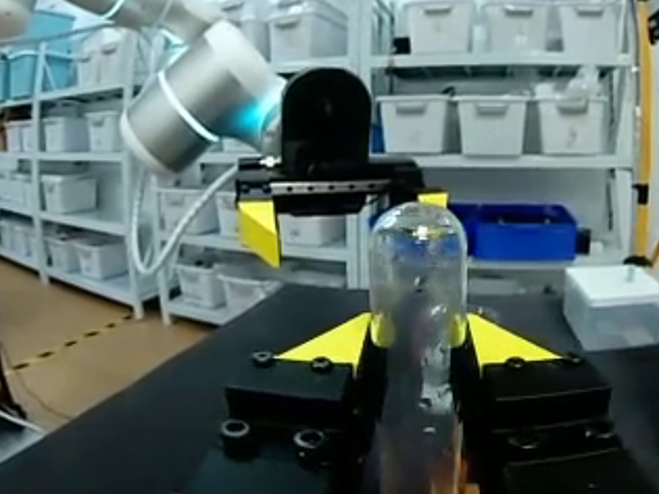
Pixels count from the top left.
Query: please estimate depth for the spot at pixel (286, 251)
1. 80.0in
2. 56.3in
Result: 1
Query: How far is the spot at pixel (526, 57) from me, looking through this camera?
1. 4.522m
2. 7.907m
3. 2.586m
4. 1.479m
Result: 4
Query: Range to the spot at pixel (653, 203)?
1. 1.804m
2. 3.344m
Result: 1
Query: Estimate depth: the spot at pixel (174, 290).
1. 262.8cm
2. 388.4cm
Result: 1
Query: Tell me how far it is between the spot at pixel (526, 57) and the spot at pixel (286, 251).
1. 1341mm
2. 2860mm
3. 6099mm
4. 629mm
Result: 1
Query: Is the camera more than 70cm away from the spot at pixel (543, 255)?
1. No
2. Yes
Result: 2
